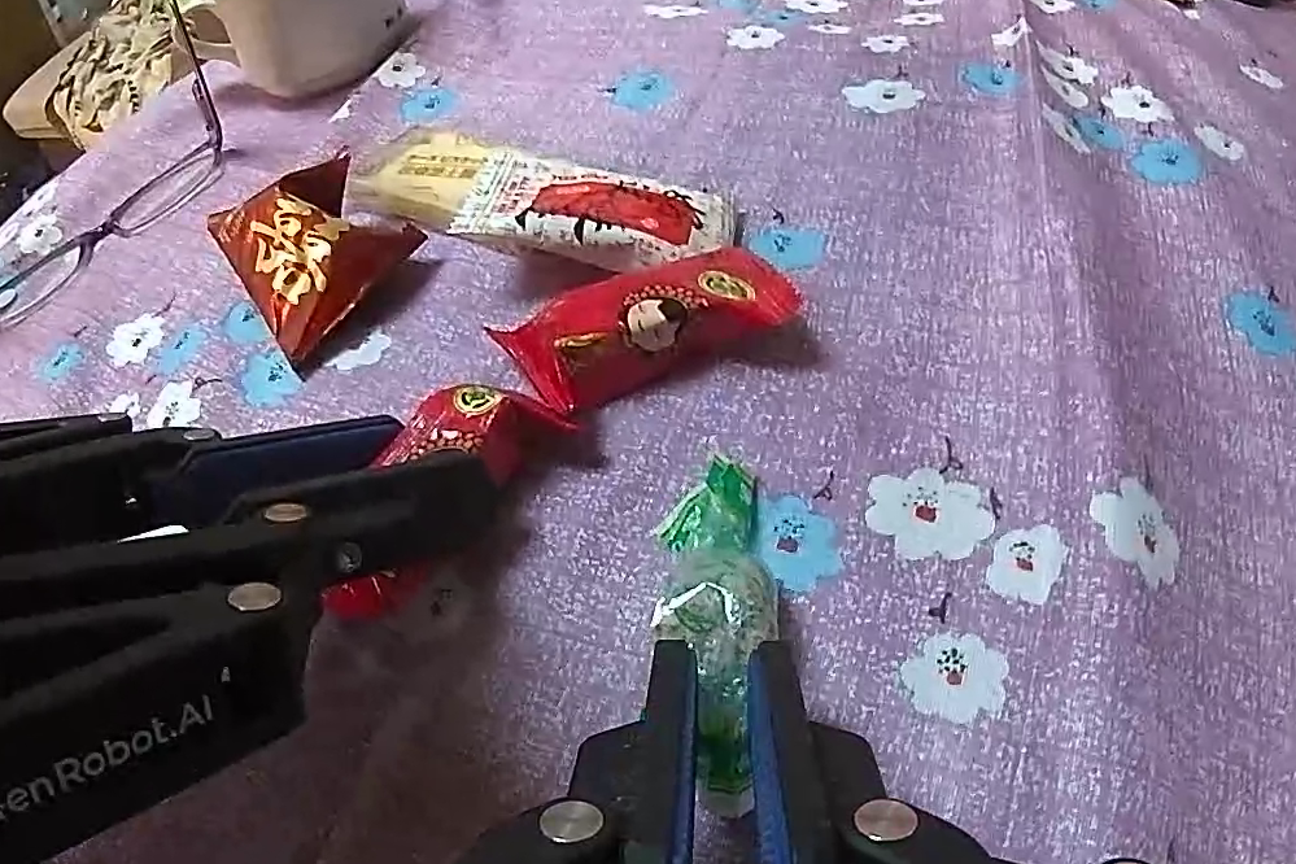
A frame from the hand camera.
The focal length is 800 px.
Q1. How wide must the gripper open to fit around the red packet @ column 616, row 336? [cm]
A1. Roughly 2.5 centimetres.

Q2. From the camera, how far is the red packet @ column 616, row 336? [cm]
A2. Roughly 17.4 centimetres.

